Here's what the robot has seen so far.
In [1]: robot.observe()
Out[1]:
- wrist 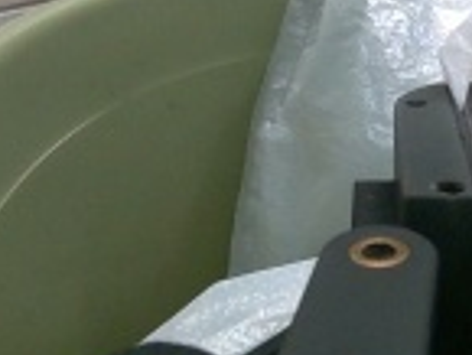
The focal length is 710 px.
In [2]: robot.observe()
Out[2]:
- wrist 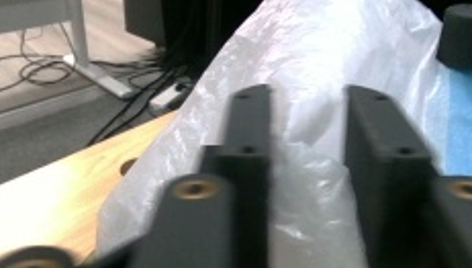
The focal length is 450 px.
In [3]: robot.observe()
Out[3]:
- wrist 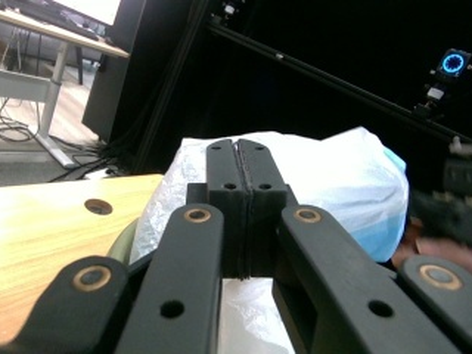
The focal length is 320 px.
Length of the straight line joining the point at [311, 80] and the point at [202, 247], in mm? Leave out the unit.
1394
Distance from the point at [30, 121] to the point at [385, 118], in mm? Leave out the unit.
2141
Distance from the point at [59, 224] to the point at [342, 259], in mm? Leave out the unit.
494
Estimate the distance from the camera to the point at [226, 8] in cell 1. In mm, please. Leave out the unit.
208
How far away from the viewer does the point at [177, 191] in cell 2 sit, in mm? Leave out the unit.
75
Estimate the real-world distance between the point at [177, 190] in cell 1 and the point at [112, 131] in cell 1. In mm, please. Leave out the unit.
27
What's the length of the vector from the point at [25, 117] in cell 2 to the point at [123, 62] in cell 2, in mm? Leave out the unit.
613
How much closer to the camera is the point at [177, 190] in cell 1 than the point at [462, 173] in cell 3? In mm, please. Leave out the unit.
91
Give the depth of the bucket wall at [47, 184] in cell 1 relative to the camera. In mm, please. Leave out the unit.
184
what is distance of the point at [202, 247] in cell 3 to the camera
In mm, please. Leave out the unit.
66
